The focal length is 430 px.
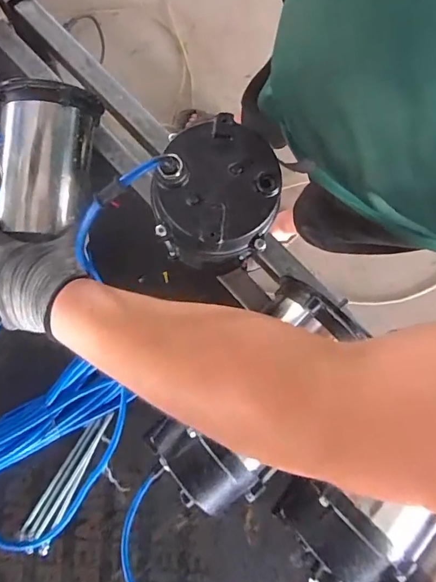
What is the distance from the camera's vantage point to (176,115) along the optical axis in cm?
140.0

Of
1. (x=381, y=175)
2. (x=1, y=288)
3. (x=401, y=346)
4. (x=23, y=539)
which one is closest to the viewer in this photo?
(x=401, y=346)

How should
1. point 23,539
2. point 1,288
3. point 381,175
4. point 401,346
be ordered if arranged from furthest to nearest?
point 23,539
point 1,288
point 381,175
point 401,346

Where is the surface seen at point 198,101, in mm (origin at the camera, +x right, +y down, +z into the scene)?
(-70, -685, 1415)

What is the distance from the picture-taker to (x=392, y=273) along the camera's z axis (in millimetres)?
1386

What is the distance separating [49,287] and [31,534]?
36.3 centimetres

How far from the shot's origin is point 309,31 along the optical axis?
33.4cm

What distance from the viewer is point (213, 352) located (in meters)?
0.30

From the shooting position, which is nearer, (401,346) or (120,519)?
(401,346)

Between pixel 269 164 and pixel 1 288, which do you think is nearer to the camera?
pixel 269 164

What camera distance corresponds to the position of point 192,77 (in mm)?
1408

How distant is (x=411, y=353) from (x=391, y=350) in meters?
0.01

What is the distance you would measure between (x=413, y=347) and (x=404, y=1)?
203 mm

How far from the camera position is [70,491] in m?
0.60

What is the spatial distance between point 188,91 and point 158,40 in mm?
240

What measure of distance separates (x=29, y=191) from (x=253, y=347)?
35.0 centimetres

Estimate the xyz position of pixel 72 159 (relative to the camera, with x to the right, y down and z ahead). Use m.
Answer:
(-0.184, -0.169, 0.500)

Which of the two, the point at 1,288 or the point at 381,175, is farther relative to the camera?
the point at 1,288

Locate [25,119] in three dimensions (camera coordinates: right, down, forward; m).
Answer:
(-0.238, -0.214, 0.471)

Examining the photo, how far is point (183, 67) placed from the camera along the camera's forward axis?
4.619 feet

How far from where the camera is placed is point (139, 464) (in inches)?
23.81

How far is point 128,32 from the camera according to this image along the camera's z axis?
137.7 cm

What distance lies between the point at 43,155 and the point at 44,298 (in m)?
0.20
